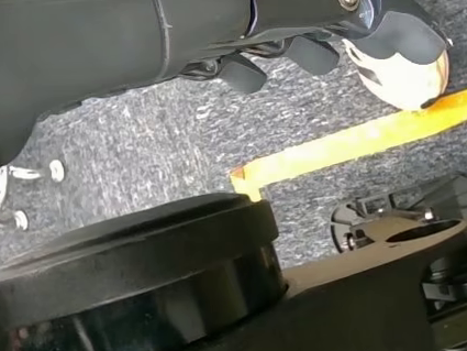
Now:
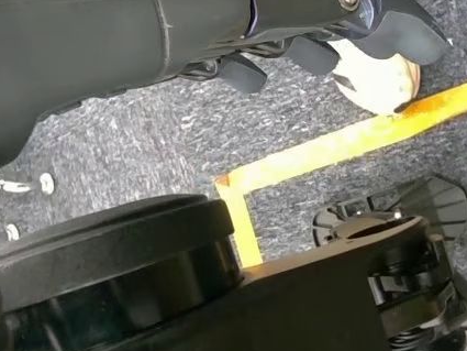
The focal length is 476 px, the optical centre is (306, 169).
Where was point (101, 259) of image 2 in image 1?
[145, 266]
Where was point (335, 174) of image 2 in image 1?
[355, 170]
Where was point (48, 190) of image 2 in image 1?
[58, 178]
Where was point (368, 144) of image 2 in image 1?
[391, 140]
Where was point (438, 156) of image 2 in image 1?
[465, 155]
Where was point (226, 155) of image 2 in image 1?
[242, 147]
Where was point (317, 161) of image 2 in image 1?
[336, 155]
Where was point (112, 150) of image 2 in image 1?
[124, 138]
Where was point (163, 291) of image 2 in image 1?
[210, 302]
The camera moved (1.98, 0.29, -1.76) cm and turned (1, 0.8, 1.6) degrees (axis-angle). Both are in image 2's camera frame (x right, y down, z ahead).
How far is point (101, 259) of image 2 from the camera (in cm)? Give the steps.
Same point in image 1: (145, 266)
Lens distortion: small
Corrected for the turn = (145, 266) rotated by (-1, -0.8, -1.6) degrees = (140, 280)
Shift in x = 140 - 101 = 39 px
Pixels from centre = 140 - 306 = -166 px
Depth = (focal length * move right - pixels from centre * move ahead) / shift = (476 * 1.98 - (-166) * (-1.76)) / 39 = (942.48 - 292.16) / 39 = 650.32 / 39 = 16.7 cm
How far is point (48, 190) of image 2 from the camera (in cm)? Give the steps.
Same point in image 1: (58, 178)
Lens distortion: small
Corrected for the turn = (58, 178) rotated by (-1, -0.8, -1.6) degrees = (50, 193)
Shift in y = 193 - 190 = 3 px, too small to triangulate
Estimated depth ≈ 108.1 cm
